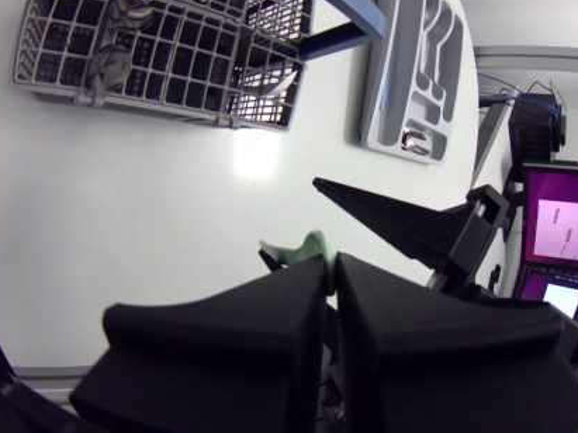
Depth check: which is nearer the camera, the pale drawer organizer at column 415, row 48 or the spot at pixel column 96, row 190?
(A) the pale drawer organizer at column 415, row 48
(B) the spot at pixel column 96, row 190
B

